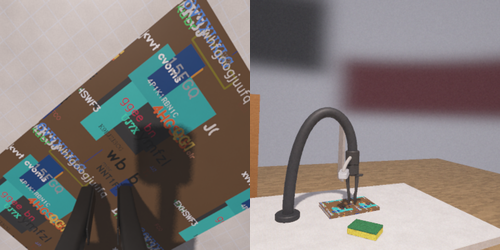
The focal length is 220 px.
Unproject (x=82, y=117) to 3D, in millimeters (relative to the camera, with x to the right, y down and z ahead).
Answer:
(-30, -6, 150)

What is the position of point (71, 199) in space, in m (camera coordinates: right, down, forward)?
(-0.043, 0.059, 0.172)

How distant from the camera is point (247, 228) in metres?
0.198

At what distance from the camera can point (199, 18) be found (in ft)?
0.428

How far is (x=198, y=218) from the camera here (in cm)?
17.8

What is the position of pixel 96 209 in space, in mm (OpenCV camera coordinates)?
(-23, 68, 175)

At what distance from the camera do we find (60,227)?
181 mm

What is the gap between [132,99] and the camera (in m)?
0.146

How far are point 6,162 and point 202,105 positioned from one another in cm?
14.7

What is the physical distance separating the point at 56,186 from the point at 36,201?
0.023 meters

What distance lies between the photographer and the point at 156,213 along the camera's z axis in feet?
0.579

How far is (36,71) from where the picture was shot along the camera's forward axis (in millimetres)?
153

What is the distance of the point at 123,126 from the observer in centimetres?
15.2

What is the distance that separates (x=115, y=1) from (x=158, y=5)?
0.027 metres

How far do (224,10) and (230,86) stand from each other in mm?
48

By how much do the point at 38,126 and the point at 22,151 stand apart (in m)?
0.024

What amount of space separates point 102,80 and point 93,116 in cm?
2.5

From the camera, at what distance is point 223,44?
135 mm
